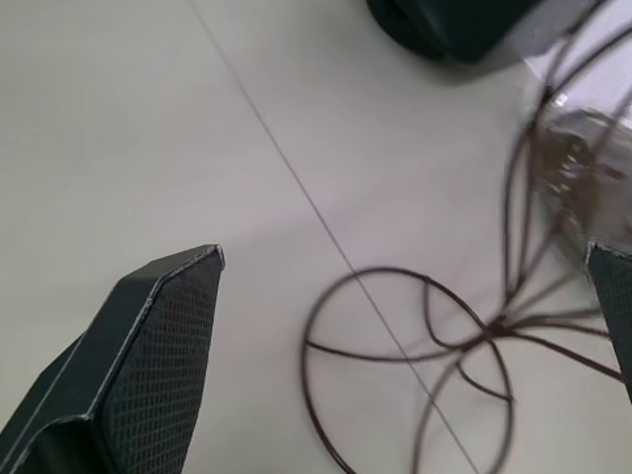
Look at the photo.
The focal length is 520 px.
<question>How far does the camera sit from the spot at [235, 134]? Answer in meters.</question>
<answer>0.401 m</answer>
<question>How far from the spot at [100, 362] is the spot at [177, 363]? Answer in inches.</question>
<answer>0.7 in</answer>
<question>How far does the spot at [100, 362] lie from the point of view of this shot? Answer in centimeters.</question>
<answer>6.3 cm</answer>
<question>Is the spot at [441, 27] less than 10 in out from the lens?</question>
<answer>nope</answer>
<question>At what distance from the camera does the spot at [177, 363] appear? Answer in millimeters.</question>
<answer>78 mm</answer>
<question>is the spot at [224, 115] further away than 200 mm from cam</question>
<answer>yep</answer>
